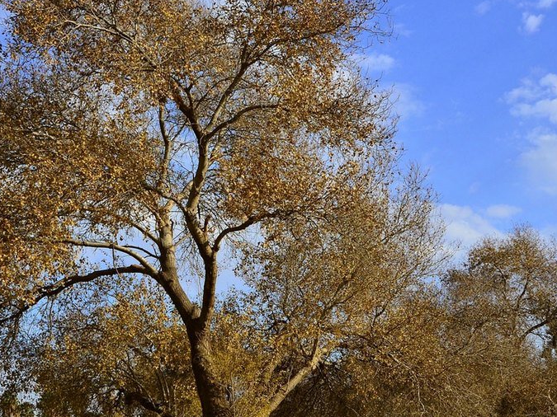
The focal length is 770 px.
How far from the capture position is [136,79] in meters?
16.2

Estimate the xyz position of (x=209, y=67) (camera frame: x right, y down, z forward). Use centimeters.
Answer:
(-165, -334, 1824)

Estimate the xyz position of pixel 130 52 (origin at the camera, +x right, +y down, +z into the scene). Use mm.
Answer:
(-3201, -3384, 16573)

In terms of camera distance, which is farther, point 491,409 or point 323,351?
point 491,409

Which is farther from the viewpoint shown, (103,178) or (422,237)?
(422,237)

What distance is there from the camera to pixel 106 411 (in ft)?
68.9

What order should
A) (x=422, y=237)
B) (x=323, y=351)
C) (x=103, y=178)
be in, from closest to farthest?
(x=103, y=178)
(x=323, y=351)
(x=422, y=237)

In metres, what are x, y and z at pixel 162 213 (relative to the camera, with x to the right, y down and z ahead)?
(-2.77, 0.13, 18.16)

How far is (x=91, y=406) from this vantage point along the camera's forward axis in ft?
69.4

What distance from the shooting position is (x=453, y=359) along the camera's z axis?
26137 mm

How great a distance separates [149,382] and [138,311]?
239 cm

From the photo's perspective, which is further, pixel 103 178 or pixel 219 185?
pixel 219 185

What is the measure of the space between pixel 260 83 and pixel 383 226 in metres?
6.27

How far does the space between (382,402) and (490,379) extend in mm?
8067

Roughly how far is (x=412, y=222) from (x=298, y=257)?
5540 mm

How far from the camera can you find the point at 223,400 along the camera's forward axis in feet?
62.5

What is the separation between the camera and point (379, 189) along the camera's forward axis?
23.1m

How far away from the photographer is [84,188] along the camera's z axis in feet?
49.9

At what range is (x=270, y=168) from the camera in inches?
671

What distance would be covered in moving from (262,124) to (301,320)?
18.0 ft

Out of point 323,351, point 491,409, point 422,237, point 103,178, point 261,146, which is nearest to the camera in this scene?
point 103,178

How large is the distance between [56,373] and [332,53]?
10.8 m

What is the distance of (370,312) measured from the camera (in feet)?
72.2
